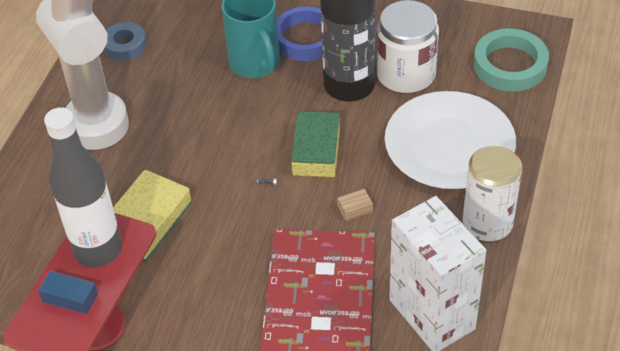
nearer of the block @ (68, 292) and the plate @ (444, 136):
block
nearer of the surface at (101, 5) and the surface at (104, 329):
surface at (104, 329)
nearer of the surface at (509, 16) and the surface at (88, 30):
surface at (88, 30)
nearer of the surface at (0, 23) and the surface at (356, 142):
surface at (356, 142)
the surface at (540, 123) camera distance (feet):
5.4
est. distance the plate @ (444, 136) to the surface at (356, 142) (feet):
0.4
